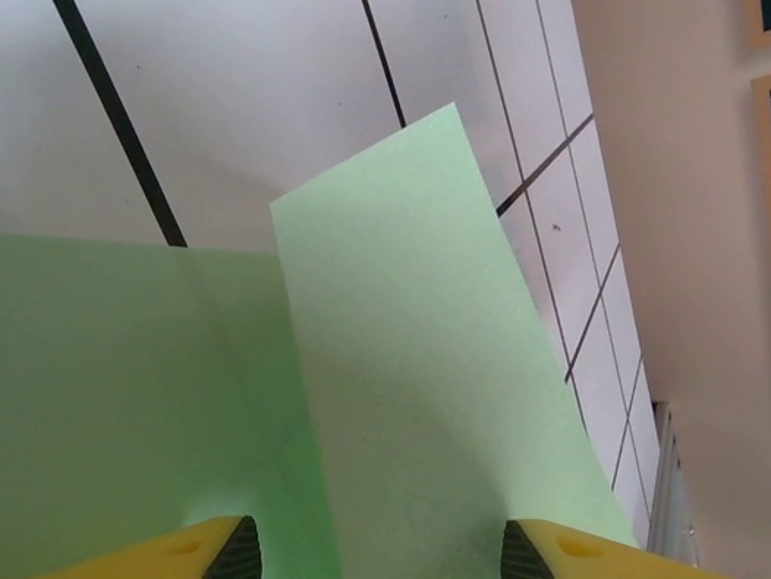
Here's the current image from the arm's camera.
Question: How should the gripper move sideways to get away from the green paper at pixel x=106, y=392: to the left or to the right?
Answer: right

Question: To steer the gripper toward the green paper at pixel x=106, y=392, which vertical direction in the image is correct?
Answer: up

